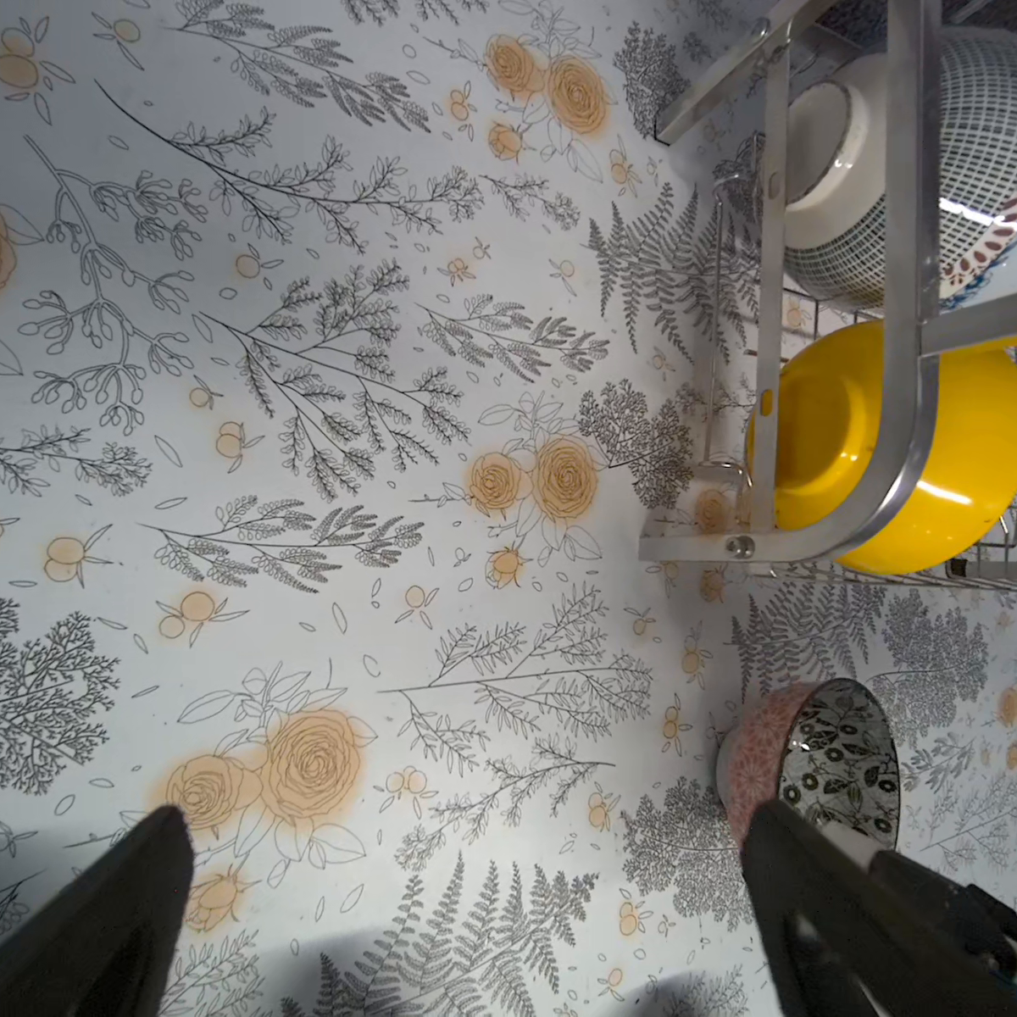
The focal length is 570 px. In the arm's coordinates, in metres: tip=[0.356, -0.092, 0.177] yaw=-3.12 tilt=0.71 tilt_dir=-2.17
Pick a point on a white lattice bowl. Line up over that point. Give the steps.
White lattice bowl: at (998, 69)
Where the gripper would land: (292, 669)
Gap right in the image ≈ 0.237 m
Gap up in the image ≈ 0.220 m
Image right, in the arm's axes = (cos(yaw), sin(yaw)) = (cos(-3.12), sin(-3.12)) = (-1.000, -0.022)
Image up, in the arm's axes = (-sin(yaw), cos(yaw)) = (0.022, -1.000)
Move = gap right * image right + gap up * image up = 0.237 * (-1.000, -0.022) + 0.220 * (0.022, -1.000) = (-0.232, -0.225) m
New position = tip + move = (0.356, -0.092) + (-0.232, -0.225) = (0.124, -0.317) m
Distance to move = sqrt((-0.232)^2 + (-0.225)^2) = 0.323 m
Lined up to begin with (within 0.02 m)? 0.323 >= 0.02, so no
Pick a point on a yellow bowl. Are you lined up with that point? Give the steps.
Yellow bowl: at (975, 471)
Where the gripper would land: (292, 669)
Gap right in the image ≈ 0.228 m
Gap up in the image ≈ 0.072 m
Image right, in the arm's axes = (cos(yaw), sin(yaw)) = (cos(-3.12), sin(-3.12)) = (-1.000, -0.022)
Image up, in the arm's axes = (-sin(yaw), cos(yaw)) = (0.022, -1.000)
Move = gap right * image right + gap up * image up = 0.228 * (-1.000, -0.022) + 0.072 * (0.022, -1.000) = (-0.226, -0.077) m
New position = tip + move = (0.356, -0.092) + (-0.226, -0.077) = (0.130, -0.169) m
Distance to move = sqrt((-0.226)^2 + (-0.077)^2) = 0.239 m
Lined up (within 0.02 m)? 0.239 >= 0.02, so no
